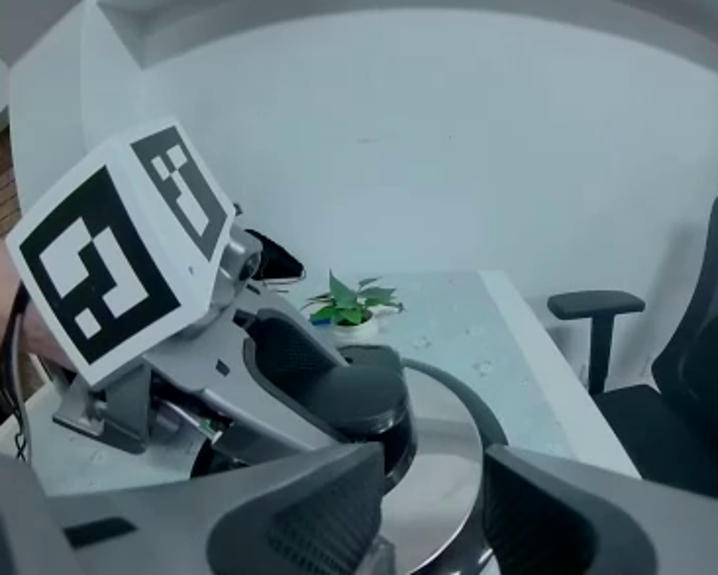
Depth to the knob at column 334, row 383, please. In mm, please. 191 mm from the camera.
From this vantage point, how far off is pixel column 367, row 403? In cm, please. It's about 17.0 cm away.
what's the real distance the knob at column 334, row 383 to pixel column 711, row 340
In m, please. My estimate is 0.822 m.
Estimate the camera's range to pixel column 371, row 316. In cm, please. Estimated at 35.9 cm.
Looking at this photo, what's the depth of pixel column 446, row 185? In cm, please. Roughly 61.2 cm from the viewpoint.
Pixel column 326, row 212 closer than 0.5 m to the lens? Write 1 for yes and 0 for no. 0
